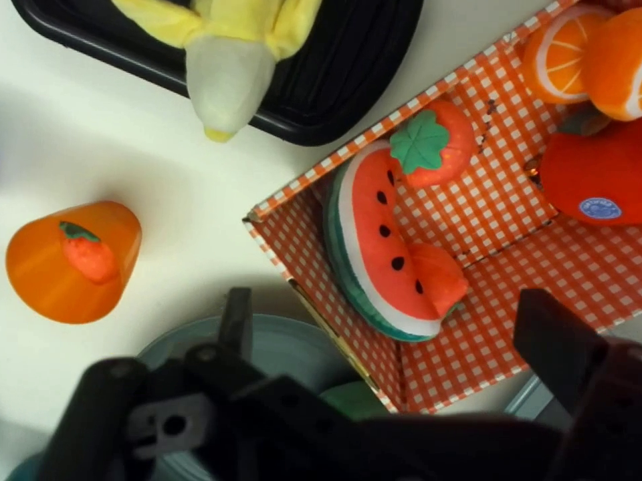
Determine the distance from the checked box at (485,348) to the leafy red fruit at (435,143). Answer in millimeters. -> 141 millimetres.
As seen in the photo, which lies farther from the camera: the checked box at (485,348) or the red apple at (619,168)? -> The checked box.
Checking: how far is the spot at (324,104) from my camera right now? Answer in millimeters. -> 347 millimetres.
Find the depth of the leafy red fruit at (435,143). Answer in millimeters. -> 302 millimetres.
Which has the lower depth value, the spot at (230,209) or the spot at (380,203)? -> The spot at (380,203).
